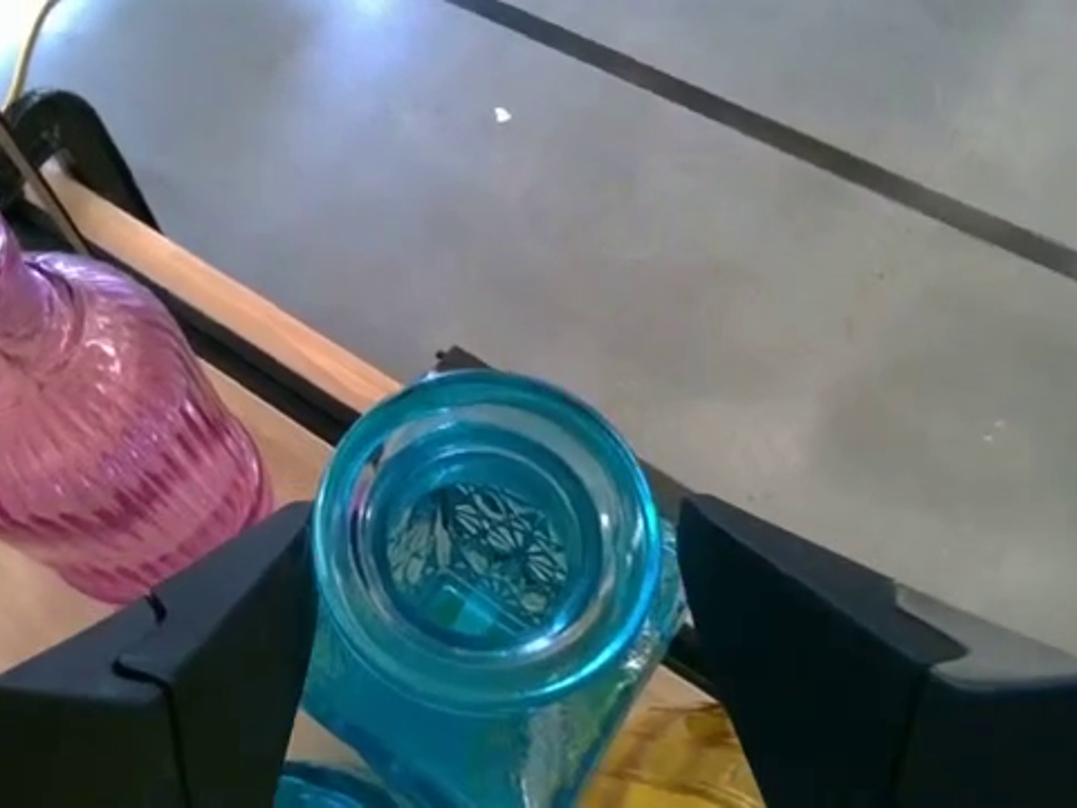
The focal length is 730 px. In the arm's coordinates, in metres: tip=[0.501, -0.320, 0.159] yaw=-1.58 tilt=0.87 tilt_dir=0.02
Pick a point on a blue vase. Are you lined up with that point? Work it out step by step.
Blue vase: pixel (485, 559)
Going straight down, the gripper lands at: (504, 532)
Error right in the image ~ -0.003 m
Error up in the image ~ -0.004 m
Image right, in the arm's axes = (cos(yaw), sin(yaw)) = (cos(-1.58), sin(-1.58)) = (-0.009, -1.000)
Image up, in the arm's axes = (-sin(yaw), cos(yaw)) = (1.000, -0.009)
Move = error right * image right + error up * image up = -0.003 * (-0.009, -1.000) + (-0.004) * (1.000, -0.009) = (-0.004, 0.003) m
Goal = tip + move = (0.501, -0.320) + (-0.004, 0.003) = (0.497, -0.317) m
Distance to move = sqrt((-0.004)**2 + 0.003**2) = 0.005 m
Lined up (within 0.02 m)? 0.005 < 0.02, so yes
